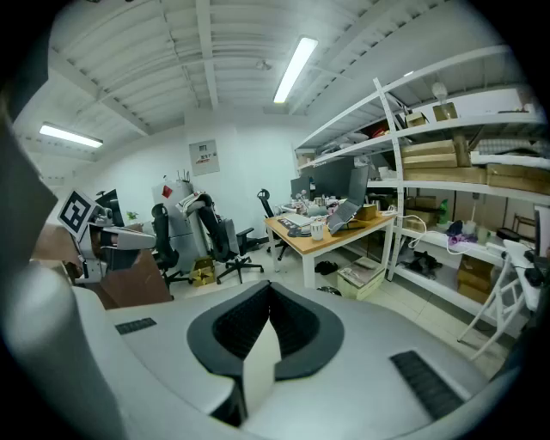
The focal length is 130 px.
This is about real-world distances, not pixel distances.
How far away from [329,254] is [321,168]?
1287 millimetres

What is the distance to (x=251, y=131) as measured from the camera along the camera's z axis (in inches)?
88.94

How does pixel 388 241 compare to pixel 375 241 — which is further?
pixel 375 241

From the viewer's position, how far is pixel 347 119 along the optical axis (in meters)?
1.24

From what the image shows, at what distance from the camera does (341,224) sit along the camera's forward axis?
28.84 inches

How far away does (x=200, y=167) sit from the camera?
1985mm

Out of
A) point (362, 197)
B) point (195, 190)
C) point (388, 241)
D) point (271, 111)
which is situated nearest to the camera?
point (362, 197)

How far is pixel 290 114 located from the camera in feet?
7.82

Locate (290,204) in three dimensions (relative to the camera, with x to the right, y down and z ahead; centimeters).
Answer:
(33.2, -24.5, 221.3)

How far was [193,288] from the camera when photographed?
154.1 cm

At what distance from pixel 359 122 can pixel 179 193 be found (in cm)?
278.3

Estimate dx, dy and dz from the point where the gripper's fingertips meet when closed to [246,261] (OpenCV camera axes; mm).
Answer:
(-407, 664, 1989)

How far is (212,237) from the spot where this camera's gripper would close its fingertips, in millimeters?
1521

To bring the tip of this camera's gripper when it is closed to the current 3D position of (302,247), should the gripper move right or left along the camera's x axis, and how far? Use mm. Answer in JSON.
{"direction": "right", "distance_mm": 181}

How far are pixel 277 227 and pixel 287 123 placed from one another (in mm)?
2529

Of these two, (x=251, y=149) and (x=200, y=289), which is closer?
(x=200, y=289)

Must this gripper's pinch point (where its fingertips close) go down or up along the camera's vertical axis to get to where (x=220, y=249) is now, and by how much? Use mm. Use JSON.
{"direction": "down", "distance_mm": 308}

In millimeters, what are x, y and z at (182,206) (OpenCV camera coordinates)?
(-908, -128, 1180)

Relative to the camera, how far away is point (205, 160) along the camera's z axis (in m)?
1.99

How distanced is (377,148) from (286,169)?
67.28 inches

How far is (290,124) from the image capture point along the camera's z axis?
96.71 inches

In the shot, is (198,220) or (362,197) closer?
(362,197)

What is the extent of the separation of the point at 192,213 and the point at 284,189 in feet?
5.95

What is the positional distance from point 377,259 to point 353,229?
86.0 centimetres

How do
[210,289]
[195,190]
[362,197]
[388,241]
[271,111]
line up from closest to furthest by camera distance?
[362,197] → [388,241] → [210,289] → [195,190] → [271,111]

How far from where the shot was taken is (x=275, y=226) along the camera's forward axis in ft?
4.01

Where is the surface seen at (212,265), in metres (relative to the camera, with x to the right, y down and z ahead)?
(-0.939, 0.759, 1.924)
